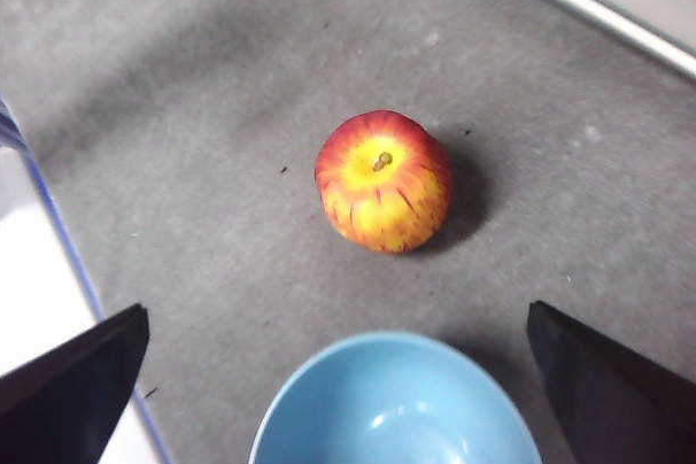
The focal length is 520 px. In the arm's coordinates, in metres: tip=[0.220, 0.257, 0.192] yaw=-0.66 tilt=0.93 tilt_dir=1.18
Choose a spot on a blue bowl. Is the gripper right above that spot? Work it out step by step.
Blue bowl: pixel (396, 409)
Going straight down, the gripper lands at: (443, 406)
Error right in the picture ≈ -0.024 m
Error up in the picture ≈ 0.000 m
Picture right, in the arm's axes = (cos(yaw), sin(yaw)) = (cos(-0.66), sin(-0.66)) = (0.790, -0.613)
Picture up, in the arm's axes = (-sin(yaw), cos(yaw)) = (0.613, 0.790)
Move = error right * picture right + error up * picture up = -0.024 * (0.790, -0.613) + 0.000 * (0.613, 0.790) = (-0.019, 0.015) m
New position = tip + move = (0.220, 0.257) + (-0.019, 0.015) = (0.201, 0.272) m
Distance to move = sqrt((-0.019)^2 + 0.015^2) = 0.024 m
Lined up (within 0.02 m)? 0.024 >= 0.02, so no
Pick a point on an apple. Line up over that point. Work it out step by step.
Apple: pixel (383, 182)
Going straight down, the gripper lands at: (443, 406)
Error right in the picture ≈ -0.011 m
Error up in the picture ≈ 0.096 m
Picture right, in the arm's axes = (cos(yaw), sin(yaw)) = (cos(-0.66), sin(-0.66)) = (0.790, -0.613)
Picture up, in the arm's axes = (-sin(yaw), cos(yaw)) = (0.613, 0.790)
Move = error right * picture right + error up * picture up = -0.011 * (0.790, -0.613) + 0.096 * (0.613, 0.790) = (0.050, 0.083) m
New position = tip + move = (0.220, 0.257) + (0.050, 0.083) = (0.270, 0.340) m
Distance to move = sqrt(0.050^2 + 0.083^2) = 0.097 m
Lined up before the move (within 0.02 m)? 0.097 >= 0.02, so no
